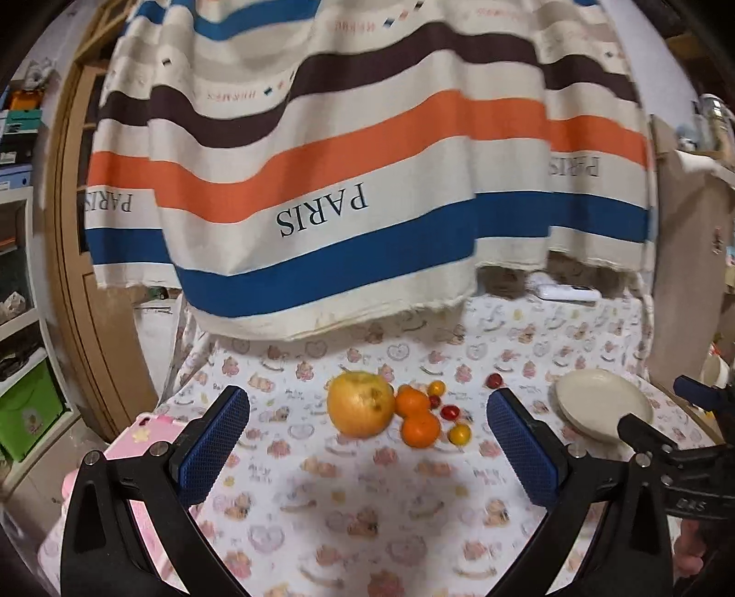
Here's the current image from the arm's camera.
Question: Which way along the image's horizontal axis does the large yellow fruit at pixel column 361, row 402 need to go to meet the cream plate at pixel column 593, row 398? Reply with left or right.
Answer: Right

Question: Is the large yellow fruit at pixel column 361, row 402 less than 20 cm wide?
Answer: Yes

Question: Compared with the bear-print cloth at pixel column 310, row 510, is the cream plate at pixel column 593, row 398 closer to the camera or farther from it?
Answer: Farther

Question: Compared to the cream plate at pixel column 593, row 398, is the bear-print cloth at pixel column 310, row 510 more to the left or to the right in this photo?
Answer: Left

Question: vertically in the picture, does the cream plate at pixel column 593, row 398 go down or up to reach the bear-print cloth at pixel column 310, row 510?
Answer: Down

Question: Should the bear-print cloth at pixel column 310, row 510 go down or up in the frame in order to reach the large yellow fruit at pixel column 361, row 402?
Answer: Up

